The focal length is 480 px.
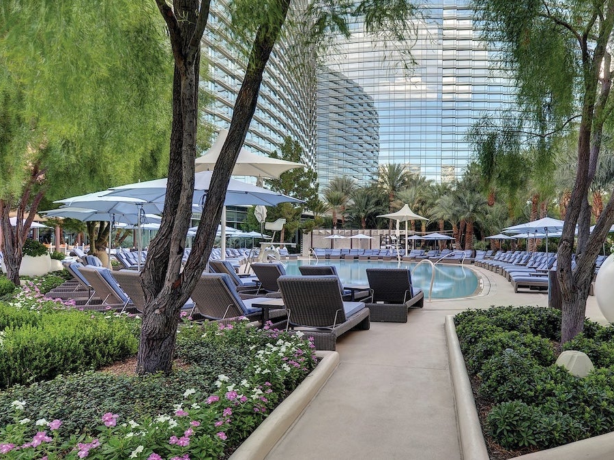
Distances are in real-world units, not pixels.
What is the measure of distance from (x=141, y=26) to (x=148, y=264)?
2356mm

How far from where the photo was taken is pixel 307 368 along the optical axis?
4620mm

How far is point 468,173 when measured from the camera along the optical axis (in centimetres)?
688

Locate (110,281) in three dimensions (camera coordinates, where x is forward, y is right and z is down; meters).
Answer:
(8.24, -3.22, 0.86)

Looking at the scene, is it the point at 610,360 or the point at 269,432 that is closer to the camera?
the point at 269,432

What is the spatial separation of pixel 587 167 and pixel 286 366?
367cm

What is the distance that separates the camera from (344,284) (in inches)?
372

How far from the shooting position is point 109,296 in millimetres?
8767

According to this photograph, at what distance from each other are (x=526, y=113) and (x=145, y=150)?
23.7ft

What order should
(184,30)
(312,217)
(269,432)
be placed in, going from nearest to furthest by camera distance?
(269,432) → (184,30) → (312,217)

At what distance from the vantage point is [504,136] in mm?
5760

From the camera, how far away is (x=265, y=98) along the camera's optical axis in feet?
201

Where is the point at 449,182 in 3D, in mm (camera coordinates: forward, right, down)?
(46366, 14010, -4626)

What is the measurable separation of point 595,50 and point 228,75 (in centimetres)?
4988

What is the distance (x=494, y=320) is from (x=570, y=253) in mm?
1451

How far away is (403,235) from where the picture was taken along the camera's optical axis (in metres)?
49.7

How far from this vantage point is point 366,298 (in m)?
8.95

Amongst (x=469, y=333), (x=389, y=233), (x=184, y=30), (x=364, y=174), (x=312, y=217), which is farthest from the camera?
(x=364, y=174)

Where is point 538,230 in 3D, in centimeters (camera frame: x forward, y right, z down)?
(1977, 986, 3)

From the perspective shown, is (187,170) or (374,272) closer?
(187,170)

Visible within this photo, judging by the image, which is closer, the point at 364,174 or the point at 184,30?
the point at 184,30

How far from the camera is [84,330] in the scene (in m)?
5.04

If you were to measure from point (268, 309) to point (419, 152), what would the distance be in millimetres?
68108
